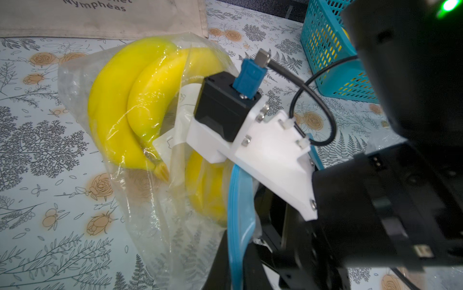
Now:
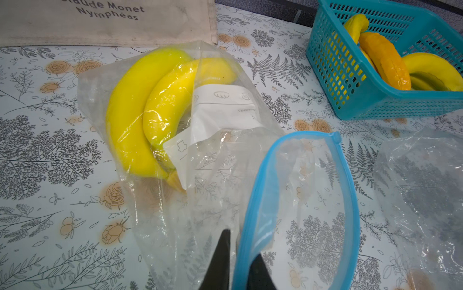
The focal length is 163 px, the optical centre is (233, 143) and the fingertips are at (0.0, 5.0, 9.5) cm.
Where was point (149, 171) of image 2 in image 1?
[137, 163]
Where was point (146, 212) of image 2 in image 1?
[134, 203]
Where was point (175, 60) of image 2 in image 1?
[161, 49]
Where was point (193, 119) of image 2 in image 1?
[181, 111]
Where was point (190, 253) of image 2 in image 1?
[179, 243]
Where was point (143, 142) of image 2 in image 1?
[129, 133]
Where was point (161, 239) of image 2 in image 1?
[148, 229]
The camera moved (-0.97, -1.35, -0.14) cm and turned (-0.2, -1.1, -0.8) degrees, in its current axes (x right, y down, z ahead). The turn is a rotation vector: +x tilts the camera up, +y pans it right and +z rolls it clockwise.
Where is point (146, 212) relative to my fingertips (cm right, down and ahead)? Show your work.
Same point in image 1: (134, 203)
Lens distortion: small, but non-square pixels can throw off triangulation
Depth by eye ≈ 18.3 cm
Right of the camera ≈ -9.8 cm
Down from the camera ≈ 7.2 cm
From the fingertips = (right, down, depth) - fingertips = (-9.8, 7.2, 18.3) - (0.0, 5.0, 9.5) = (-9.8, 2.2, 8.8) cm
Between the fingers? no
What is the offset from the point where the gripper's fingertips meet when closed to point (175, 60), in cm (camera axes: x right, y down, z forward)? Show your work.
Same point in image 1: (161, 49)
Lens distortion: small, but non-square pixels can throw off triangulation
Depth by eye ≈ 18.5 cm
Right of the camera ≈ -6.6 cm
Down from the camera ≈ -8.9 cm
From the fingertips = (right, down, depth) - fingertips = (-6.6, -8.9, 18.5) - (0.0, 5.0, 9.5) = (-6.6, -13.9, 9.0) cm
Between the fingers? no
